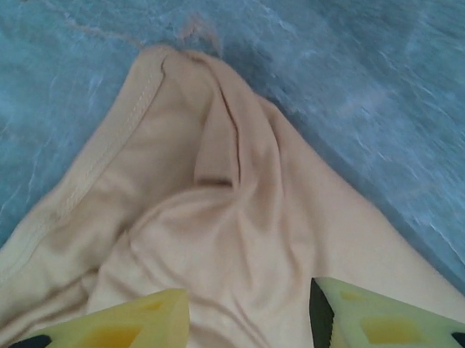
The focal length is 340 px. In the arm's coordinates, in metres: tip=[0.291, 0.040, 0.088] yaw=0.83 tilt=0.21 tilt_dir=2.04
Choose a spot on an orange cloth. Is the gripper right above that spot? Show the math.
Orange cloth: pixel (197, 192)
Going straight down, the gripper lands at: (239, 222)
Error right in the image ≈ -0.016 m
Error up in the image ≈ 0.016 m
Image right, in the arm's axes = (cos(yaw), sin(yaw)) = (cos(0.83), sin(0.83)) = (0.675, 0.738)
Image up, in the arm's axes = (-sin(yaw), cos(yaw)) = (-0.738, 0.675)
Move = error right × image right + error up × image up = -0.016 × (0.675, 0.738) + 0.016 × (-0.738, 0.675) = (-0.023, -0.001) m
New position = tip + move = (0.291, 0.040) + (-0.023, -0.001) = (0.268, 0.039) m
Length of the move = √((-0.023)² + (-0.001)²) = 0.023 m
Lined up (within 0.02 m)? 0.023 ≥ 0.02, so no
